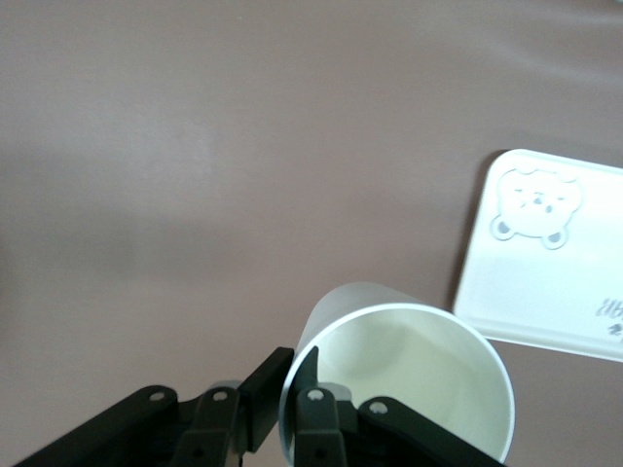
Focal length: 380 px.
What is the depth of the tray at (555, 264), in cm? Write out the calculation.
Actual size ~ 22.5 cm
Opposite edges: (534, 347), (568, 159)
Size in pixels = sqrt((568 - 534)**2 + (347 - 159)**2) = 191 px
Depth = focal length * actual size / size in pixels = 380 * 22.5 / 191 = 44.8 cm
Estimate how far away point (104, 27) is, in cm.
39.9
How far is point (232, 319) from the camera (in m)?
0.452
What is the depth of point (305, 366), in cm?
14.2
